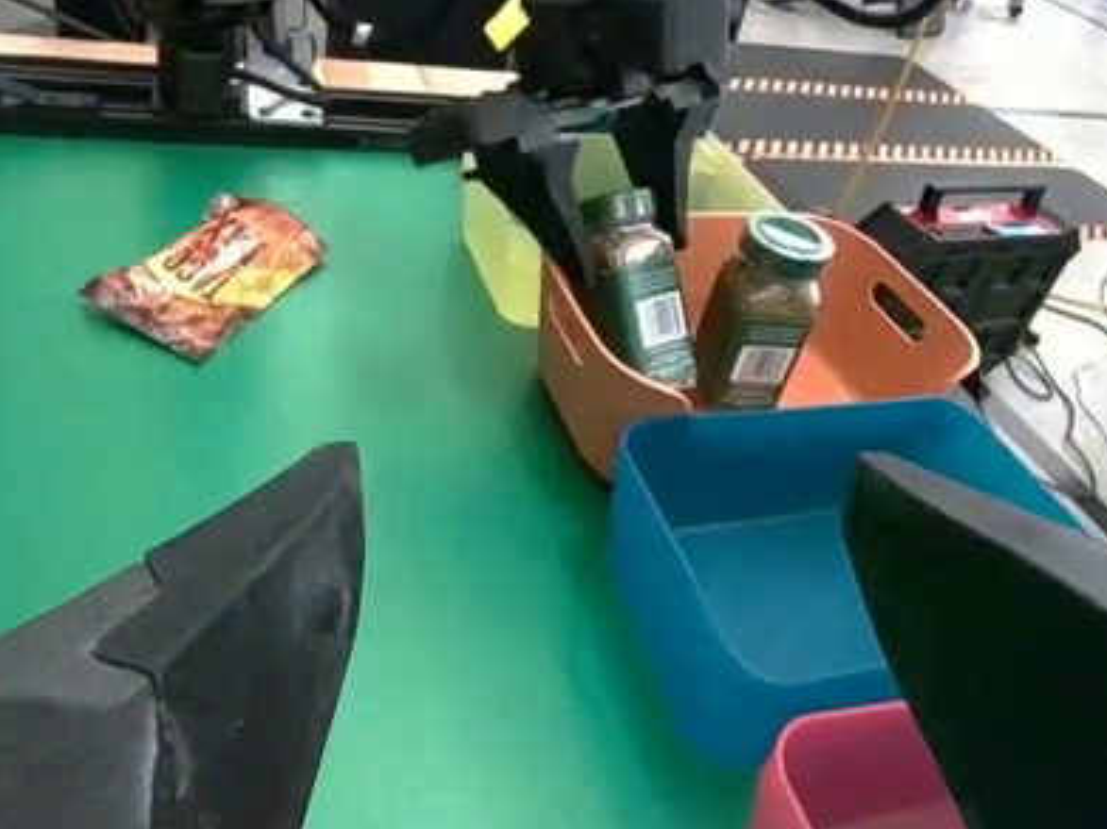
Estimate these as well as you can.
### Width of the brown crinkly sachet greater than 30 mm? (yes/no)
yes

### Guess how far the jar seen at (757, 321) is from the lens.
448 mm

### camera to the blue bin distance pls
401 mm

